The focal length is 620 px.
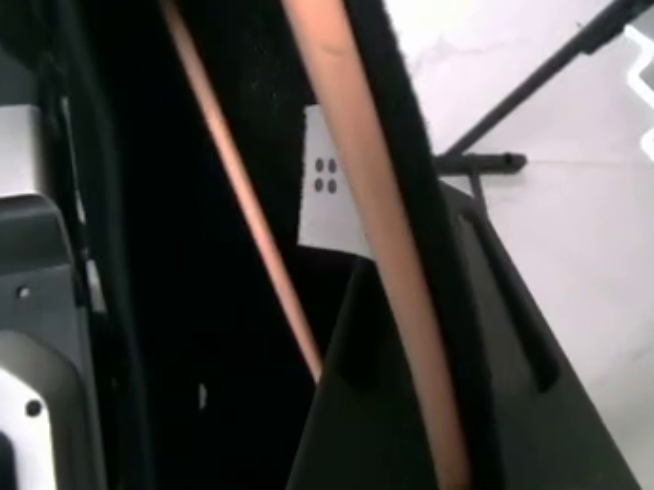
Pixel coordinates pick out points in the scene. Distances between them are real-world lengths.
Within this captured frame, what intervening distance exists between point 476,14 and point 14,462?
1314 millimetres

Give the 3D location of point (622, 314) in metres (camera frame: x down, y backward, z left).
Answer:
(0.145, -1.250, -0.622)

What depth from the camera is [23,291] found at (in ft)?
1.09

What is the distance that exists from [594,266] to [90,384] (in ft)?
3.81

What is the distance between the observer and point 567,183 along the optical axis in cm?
129.8

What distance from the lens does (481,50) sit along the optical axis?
1.32m

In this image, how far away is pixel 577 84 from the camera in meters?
1.38

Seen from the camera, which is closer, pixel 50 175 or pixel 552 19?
pixel 50 175

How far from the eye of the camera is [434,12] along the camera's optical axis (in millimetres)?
1313

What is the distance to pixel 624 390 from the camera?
3.954ft

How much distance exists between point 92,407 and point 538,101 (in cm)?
124.6

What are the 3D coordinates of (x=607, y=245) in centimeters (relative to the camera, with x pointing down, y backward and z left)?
(0.1, -128.3, -60.7)

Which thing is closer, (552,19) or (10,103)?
(10,103)

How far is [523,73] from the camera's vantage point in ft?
4.38

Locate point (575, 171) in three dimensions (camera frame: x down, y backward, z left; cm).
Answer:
(-16.5, -131.2, -54.9)

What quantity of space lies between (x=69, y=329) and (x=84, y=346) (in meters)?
0.01

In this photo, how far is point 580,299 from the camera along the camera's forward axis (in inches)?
48.55

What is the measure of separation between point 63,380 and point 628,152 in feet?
4.48

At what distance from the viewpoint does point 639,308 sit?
1.26 metres

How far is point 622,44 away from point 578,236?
541 mm
